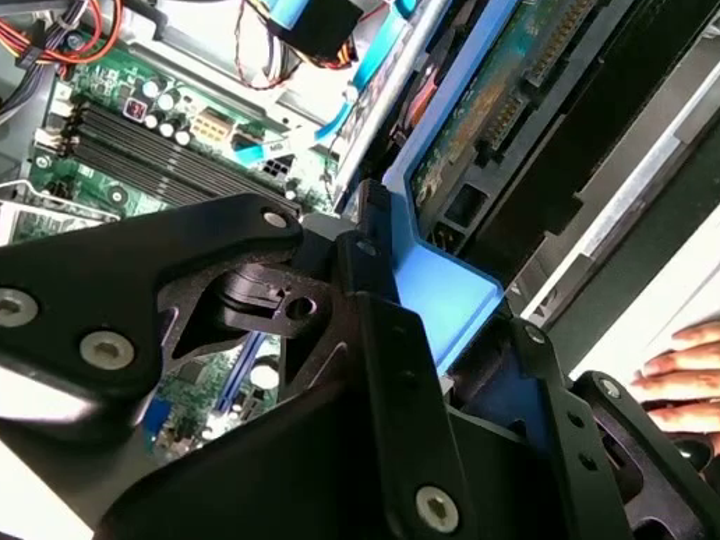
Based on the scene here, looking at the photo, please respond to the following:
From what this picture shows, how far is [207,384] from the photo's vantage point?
398 millimetres

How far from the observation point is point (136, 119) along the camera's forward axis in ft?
0.997

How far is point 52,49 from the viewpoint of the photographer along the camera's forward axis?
0.268m

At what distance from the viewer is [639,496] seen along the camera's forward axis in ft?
0.328

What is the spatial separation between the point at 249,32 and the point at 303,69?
34 mm

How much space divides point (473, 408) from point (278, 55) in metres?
0.224

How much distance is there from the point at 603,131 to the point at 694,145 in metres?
0.056

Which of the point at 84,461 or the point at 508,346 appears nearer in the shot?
the point at 84,461

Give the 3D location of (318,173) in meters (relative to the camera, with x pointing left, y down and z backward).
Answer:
(0.024, -0.056, -0.324)

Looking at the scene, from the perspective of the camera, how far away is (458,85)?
0.487 feet

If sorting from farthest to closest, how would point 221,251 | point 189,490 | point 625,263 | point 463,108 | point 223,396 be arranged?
point 223,396
point 625,263
point 463,108
point 221,251
point 189,490

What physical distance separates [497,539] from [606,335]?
134 millimetres

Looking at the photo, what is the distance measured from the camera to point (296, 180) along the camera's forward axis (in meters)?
0.324

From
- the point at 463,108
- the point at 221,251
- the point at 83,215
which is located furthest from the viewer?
the point at 83,215

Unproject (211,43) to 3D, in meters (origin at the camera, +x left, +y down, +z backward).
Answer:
(0.080, -0.122, -0.301)

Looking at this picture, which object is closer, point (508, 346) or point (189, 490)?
point (189, 490)

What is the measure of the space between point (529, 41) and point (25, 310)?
11.2 centimetres

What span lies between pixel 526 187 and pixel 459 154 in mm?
19

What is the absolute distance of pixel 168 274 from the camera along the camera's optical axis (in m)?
0.084

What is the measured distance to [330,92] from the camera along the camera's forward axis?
0.311 m

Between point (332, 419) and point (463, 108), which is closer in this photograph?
point (332, 419)

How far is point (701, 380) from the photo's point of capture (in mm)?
374

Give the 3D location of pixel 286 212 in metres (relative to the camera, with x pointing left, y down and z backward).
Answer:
(0.015, -0.012, -0.115)
